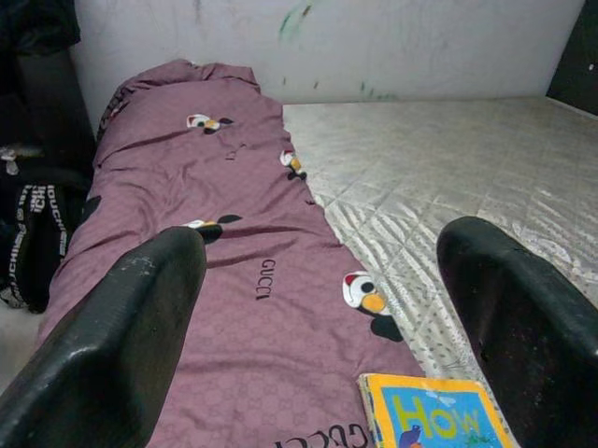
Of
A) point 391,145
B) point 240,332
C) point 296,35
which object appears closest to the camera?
point 240,332

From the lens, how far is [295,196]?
0.801m

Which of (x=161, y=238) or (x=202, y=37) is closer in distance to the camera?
(x=161, y=238)

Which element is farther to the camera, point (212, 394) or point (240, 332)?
point (240, 332)

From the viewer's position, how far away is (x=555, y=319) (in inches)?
2.37

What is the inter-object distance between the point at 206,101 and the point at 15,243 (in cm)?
61.9

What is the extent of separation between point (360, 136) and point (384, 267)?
59.3 centimetres

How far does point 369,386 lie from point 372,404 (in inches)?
0.80

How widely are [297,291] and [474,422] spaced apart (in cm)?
27.8

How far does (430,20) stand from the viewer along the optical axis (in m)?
1.354

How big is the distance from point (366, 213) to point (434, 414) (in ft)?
1.462

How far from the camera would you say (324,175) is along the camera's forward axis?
3.058 feet

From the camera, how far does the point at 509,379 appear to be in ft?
0.237

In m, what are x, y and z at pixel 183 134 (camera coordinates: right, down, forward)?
(-0.310, -0.231, 1.000)

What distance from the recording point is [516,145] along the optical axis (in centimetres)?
117.0

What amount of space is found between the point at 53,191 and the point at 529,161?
1.271m

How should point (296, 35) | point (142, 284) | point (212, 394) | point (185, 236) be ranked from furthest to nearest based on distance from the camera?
point (296, 35), point (212, 394), point (185, 236), point (142, 284)

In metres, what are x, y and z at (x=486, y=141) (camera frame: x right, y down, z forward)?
(0.576, -0.253, 1.178)

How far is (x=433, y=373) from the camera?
49.7 centimetres

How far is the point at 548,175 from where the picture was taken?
998 millimetres

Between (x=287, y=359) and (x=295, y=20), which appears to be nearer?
(x=287, y=359)

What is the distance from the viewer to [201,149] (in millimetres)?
944

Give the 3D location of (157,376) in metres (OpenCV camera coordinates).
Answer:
(-0.028, 0.030, 0.073)
